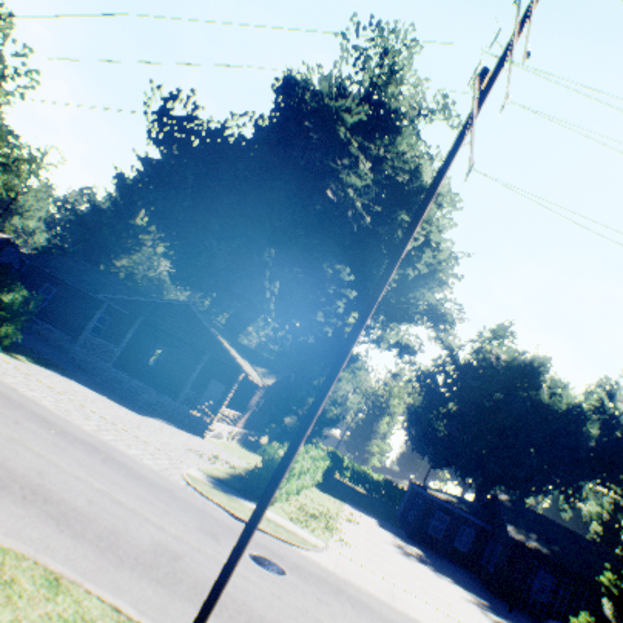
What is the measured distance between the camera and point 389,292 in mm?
50747

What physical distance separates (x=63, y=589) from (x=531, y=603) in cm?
2960

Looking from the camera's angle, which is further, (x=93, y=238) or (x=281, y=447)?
(x=93, y=238)

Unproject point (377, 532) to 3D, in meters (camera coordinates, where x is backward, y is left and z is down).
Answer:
(-28.91, -3.98, 12.96)

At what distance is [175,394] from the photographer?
36192 millimetres

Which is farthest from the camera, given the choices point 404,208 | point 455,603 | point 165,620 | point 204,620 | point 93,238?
point 93,238

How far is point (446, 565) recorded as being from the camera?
100 feet

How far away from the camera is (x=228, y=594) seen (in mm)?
10089

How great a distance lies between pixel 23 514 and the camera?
919cm

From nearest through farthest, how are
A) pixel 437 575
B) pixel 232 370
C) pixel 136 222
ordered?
pixel 437 575, pixel 232 370, pixel 136 222

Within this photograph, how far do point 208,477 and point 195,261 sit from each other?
75.8ft

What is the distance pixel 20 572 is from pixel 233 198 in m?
28.9

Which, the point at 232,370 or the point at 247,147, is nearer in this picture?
the point at 247,147

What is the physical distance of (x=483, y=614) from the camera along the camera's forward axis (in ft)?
69.1

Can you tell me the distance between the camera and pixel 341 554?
18.6 meters

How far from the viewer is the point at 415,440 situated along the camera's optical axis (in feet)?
186

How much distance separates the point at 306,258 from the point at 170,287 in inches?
1692

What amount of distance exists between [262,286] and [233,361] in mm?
5274

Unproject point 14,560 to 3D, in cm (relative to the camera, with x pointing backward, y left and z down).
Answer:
(-745, 405, 344)

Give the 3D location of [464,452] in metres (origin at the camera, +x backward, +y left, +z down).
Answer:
(-53.90, -17.39, 15.78)

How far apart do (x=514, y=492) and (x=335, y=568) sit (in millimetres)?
50629

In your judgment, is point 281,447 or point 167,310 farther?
point 167,310

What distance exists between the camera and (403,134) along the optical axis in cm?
3657
